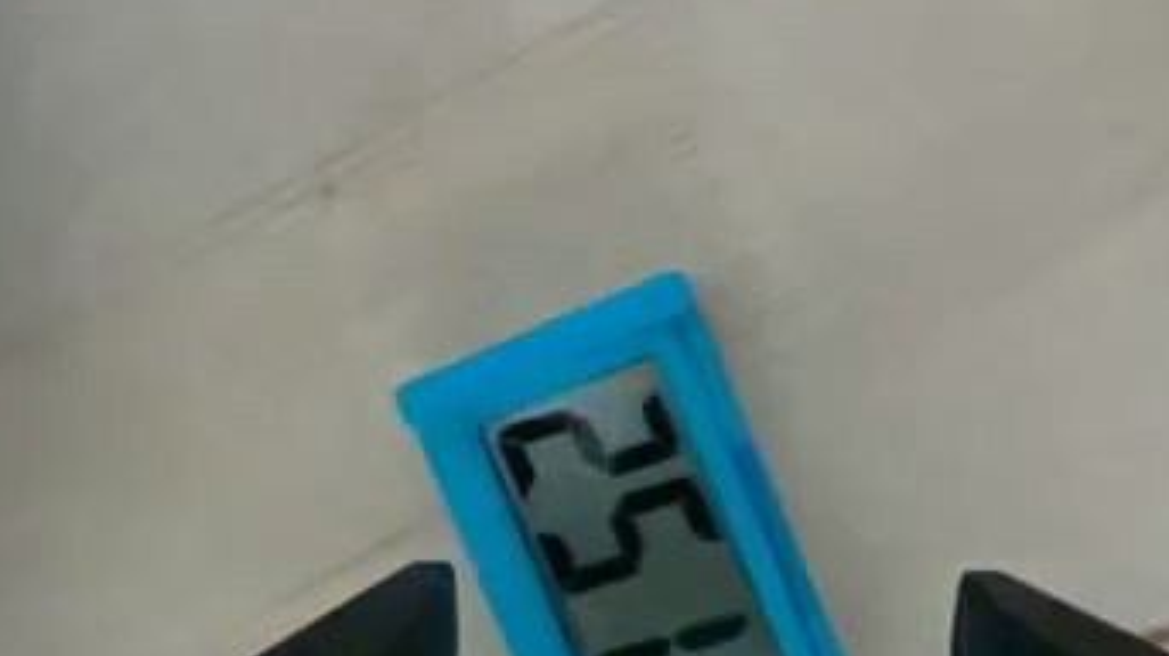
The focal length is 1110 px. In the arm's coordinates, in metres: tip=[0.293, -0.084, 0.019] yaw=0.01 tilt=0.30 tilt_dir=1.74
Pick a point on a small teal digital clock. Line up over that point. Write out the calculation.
Small teal digital clock: pixel (575, 425)
Going straight down, the gripper lands at: (694, 580)
Gap right in the image ≈ -0.013 m
Gap up in the image ≈ 0.018 m
Image right, in the arm's axes = (cos(yaw), sin(yaw)) = (cos(0.01), sin(0.01)) = (1.000, 0.010)
Image up, in the arm's axes = (-sin(yaw), cos(yaw)) = (-0.010, 1.000)
Move = gap right * image right + gap up * image up = -0.013 * (1.000, 0.010) + 0.018 * (-0.010, 1.000) = (-0.013, 0.018) m
Goal = tip + move = (0.293, -0.084) + (-0.013, 0.018) = (0.280, -0.066) m
Distance to move = sqrt((-0.013)^2 + 0.018^2) = 0.022 m
Lined up before moving (within 0.02 m)? 0.022 >= 0.02, so no
